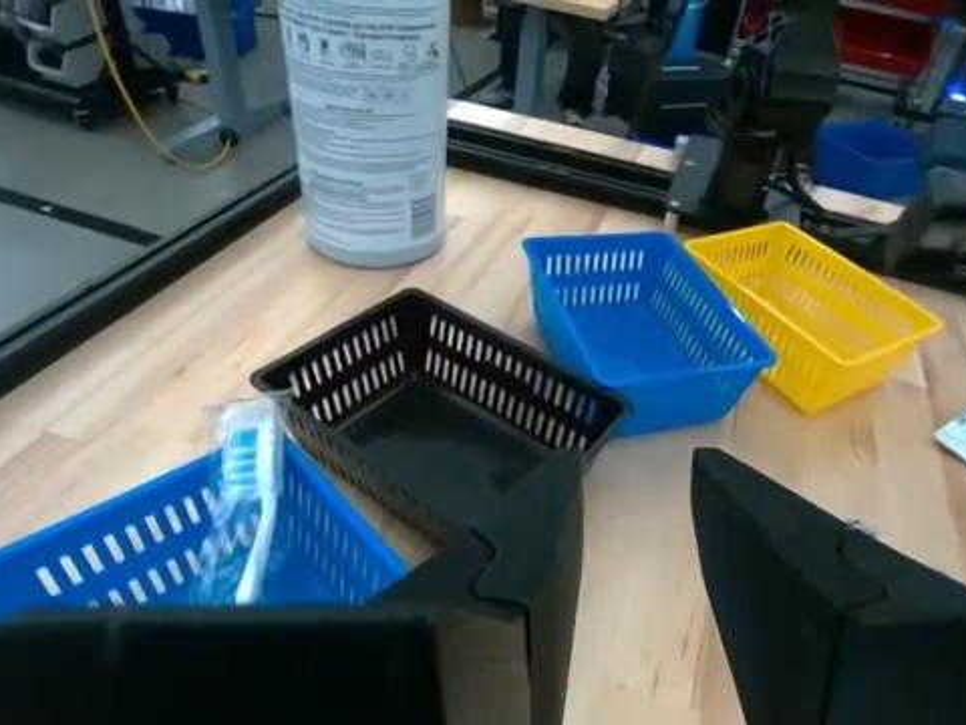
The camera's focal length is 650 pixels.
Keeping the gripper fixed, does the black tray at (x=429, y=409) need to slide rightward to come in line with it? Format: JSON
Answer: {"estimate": true}
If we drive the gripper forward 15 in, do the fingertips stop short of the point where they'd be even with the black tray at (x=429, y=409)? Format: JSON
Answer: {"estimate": false}
